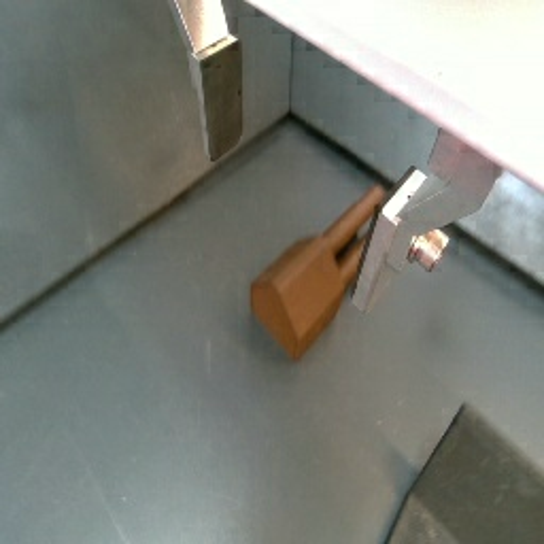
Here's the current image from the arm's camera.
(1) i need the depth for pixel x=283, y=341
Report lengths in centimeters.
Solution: 19 cm
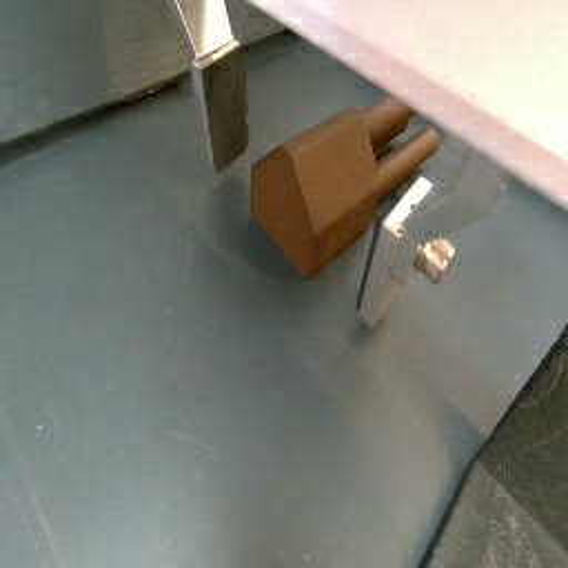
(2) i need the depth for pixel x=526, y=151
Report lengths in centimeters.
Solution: 6 cm
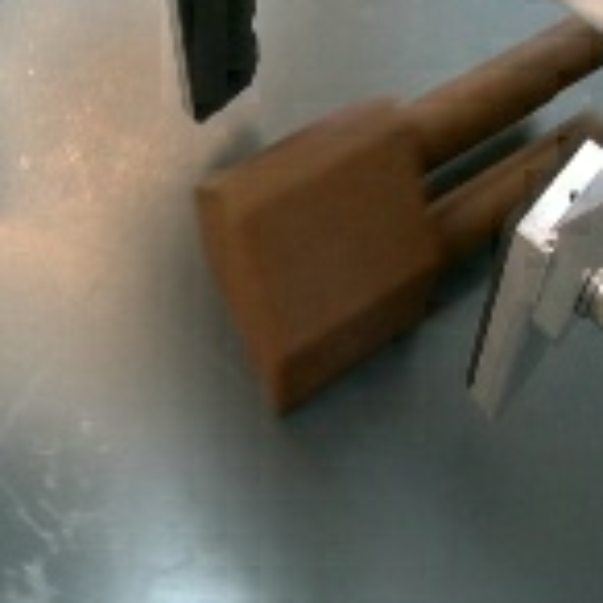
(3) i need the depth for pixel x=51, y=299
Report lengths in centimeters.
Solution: 16 cm
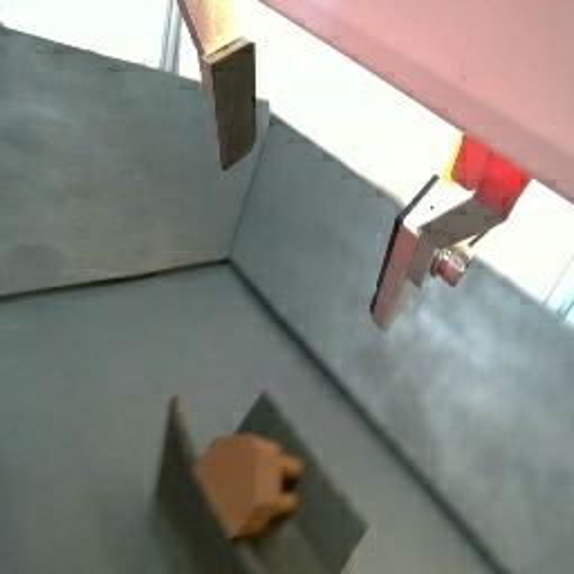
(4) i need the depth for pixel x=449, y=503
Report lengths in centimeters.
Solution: 34 cm
